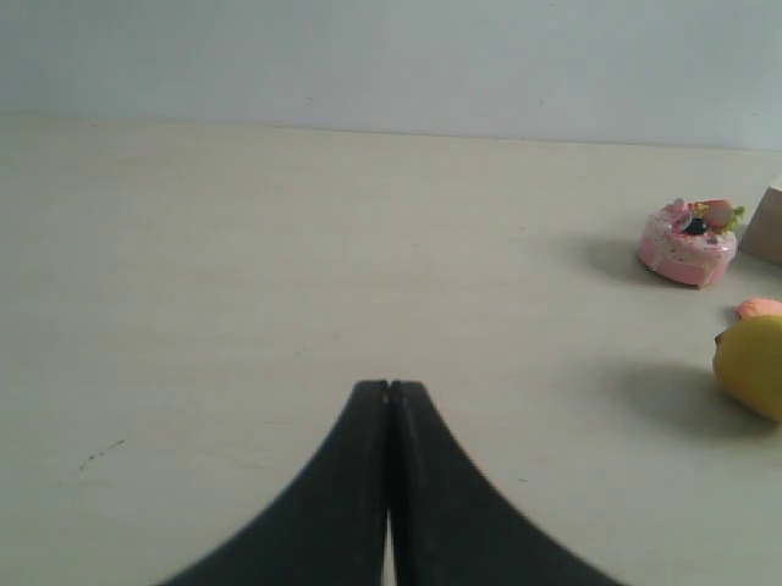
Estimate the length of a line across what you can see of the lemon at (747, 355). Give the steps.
True size ≈ 4.7 cm
Edges: (747, 319), (747, 407)
Size in pixels = 407 − 319 = 88 px
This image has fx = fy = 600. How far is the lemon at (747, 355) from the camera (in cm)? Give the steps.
Distance from the camera = focal length × true size / size in pixels = 600 × 4.7 / 88 = 32.0 cm
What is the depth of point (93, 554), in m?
0.241
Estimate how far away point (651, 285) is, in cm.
43.1
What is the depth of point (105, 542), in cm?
24.6
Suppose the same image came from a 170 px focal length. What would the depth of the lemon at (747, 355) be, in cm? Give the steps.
Distance from the camera = focal length × true size / size in pixels = 170 × 4.7 / 88 = 9.1 cm
